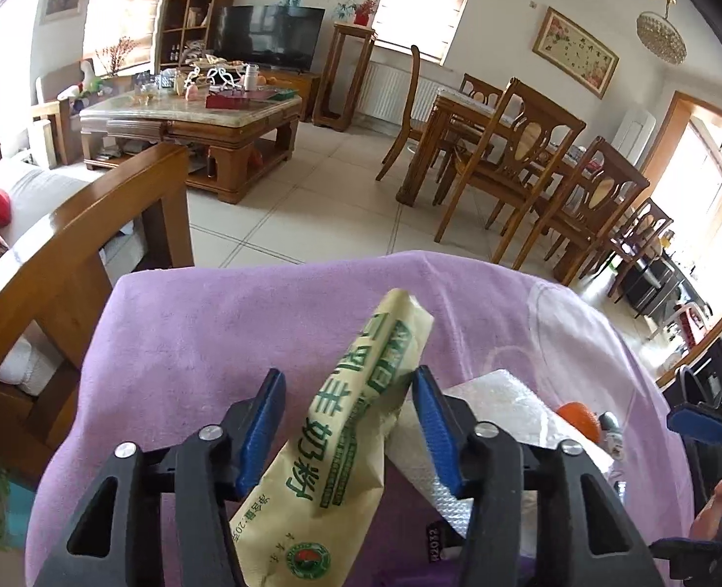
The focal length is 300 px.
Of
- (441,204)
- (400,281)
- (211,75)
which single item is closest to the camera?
(400,281)

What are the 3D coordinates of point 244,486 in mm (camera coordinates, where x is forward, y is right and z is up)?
(61, -29, -49)

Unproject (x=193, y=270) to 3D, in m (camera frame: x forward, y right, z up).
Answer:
(0.161, -0.100, 0.014)

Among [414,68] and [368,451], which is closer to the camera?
[368,451]

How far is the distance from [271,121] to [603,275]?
331.1 centimetres

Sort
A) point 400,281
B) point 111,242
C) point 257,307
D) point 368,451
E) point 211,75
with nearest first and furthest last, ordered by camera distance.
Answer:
1. point 368,451
2. point 257,307
3. point 400,281
4. point 111,242
5. point 211,75

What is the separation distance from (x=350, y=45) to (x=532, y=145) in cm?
226.0

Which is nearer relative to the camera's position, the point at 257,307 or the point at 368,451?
the point at 368,451

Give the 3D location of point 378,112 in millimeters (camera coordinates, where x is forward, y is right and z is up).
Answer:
(2821, 207, 1926)

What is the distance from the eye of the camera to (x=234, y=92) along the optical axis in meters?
1.275

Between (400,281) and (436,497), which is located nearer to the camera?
(436,497)

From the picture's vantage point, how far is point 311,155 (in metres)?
2.080

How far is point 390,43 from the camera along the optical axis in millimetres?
2327

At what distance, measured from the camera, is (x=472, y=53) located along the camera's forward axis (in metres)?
2.270

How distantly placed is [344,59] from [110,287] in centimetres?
303.3

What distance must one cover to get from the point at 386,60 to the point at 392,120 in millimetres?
695

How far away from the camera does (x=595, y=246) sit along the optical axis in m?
1.462

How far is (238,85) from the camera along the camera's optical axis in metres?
1.380

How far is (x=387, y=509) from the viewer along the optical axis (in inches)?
4.15

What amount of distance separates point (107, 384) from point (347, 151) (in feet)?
8.236

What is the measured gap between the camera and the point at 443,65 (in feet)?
7.990

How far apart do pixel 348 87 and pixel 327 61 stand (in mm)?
366

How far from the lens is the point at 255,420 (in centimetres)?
8.0
